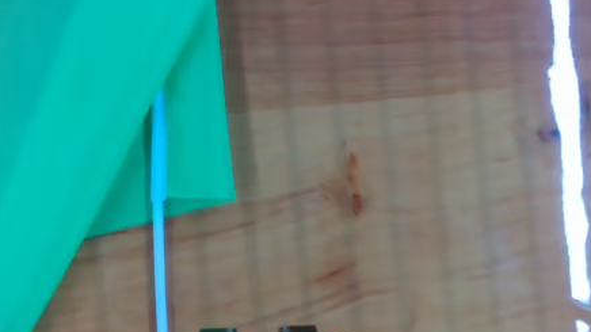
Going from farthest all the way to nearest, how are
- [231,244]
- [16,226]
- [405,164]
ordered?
[405,164]
[231,244]
[16,226]

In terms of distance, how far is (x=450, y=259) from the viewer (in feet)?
1.696

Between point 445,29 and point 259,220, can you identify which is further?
point 445,29

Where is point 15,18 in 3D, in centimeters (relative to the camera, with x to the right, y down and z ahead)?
(-20.7, -10.9, 44.7)

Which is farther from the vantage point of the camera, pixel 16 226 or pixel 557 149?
pixel 557 149

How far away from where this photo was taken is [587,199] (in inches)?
21.49

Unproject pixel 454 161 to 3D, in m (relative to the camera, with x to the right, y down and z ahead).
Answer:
(0.133, -0.003, 0.520)

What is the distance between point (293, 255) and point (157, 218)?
11.1 centimetres

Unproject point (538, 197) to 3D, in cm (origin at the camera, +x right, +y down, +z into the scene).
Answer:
(20.7, 2.7, 53.6)

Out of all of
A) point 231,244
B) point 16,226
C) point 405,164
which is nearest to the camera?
point 16,226

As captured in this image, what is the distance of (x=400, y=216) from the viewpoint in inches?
20.03

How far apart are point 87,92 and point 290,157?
0.536 feet

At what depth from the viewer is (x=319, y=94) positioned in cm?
49.7

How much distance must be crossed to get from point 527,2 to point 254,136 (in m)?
0.263

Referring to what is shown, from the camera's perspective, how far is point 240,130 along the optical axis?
48.2cm

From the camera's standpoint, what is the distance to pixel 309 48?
0.496 meters

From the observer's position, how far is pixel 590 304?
54.4 cm

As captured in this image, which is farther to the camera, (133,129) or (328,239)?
(328,239)

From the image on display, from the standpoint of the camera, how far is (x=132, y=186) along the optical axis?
0.463 m

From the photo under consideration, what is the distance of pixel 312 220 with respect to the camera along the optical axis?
49.3cm

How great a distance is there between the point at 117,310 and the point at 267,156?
166mm

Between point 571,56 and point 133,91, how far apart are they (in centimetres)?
37.2

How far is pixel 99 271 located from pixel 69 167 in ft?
0.269
